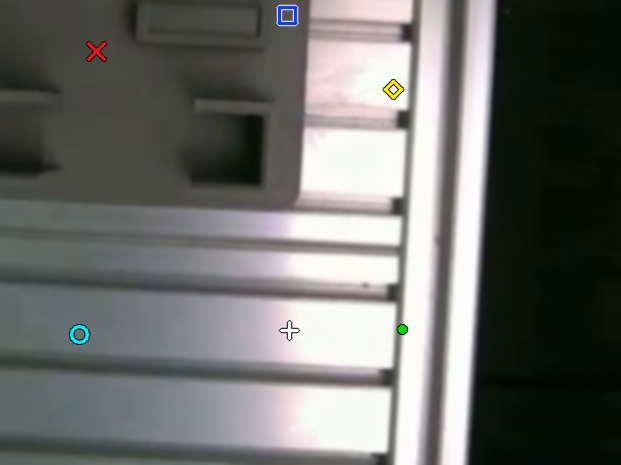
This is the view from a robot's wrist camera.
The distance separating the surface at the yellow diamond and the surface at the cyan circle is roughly 18 cm.
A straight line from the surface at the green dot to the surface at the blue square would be 15 cm long.
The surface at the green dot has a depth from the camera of 36 cm.
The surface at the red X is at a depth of 32 cm.
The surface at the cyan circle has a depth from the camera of 34 cm.
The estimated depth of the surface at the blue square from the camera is 32 cm.
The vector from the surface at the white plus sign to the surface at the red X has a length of 16 cm.
